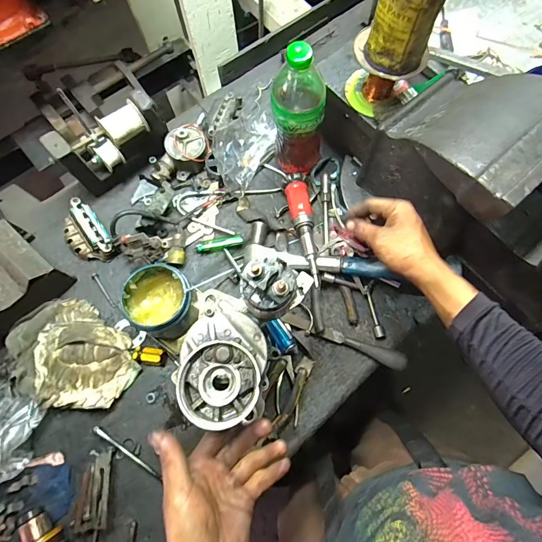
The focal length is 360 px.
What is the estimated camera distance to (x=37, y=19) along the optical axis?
601 mm

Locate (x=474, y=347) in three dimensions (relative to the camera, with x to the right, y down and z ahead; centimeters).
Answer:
(22.3, 8.1, 38.6)

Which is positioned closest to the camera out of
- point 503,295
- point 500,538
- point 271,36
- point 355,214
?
point 500,538

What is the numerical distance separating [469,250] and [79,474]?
25.40 inches

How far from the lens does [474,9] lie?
27.92 inches

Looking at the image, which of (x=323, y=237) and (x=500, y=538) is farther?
(x=323, y=237)

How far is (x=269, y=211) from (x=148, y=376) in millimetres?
326

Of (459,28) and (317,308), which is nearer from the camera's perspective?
(317,308)

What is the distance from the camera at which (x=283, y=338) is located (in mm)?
547

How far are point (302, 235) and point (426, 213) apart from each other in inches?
7.50

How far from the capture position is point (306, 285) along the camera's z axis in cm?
41.4

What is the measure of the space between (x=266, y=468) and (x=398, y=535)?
138 mm

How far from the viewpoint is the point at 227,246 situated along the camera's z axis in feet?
2.00

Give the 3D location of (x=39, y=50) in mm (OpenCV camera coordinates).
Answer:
(-1101, -1063, 1704)

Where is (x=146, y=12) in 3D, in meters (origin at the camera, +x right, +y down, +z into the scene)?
(-0.323, -0.683, 0.903)

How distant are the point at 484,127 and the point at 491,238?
0.505ft

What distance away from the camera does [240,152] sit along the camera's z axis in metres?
0.63

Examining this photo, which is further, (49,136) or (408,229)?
(49,136)

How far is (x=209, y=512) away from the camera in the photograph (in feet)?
1.17

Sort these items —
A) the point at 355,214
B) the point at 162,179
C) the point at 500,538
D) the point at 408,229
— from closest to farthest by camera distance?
the point at 500,538
the point at 408,229
the point at 355,214
the point at 162,179

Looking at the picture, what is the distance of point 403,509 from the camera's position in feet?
1.17

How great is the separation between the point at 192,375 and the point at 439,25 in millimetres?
835

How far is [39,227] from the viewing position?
0.63 m
